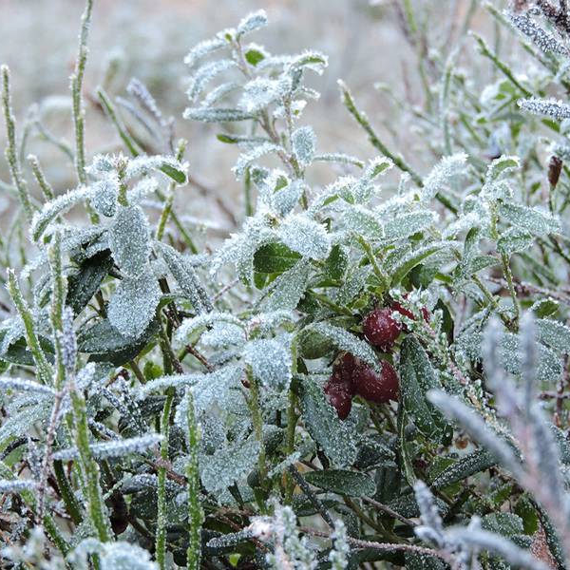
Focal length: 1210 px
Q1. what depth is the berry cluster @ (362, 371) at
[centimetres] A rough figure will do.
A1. 24 cm or so.

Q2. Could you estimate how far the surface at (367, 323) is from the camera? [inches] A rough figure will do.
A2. The depth is 9 in.

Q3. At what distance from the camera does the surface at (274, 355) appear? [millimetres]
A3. Estimated at 207 mm.

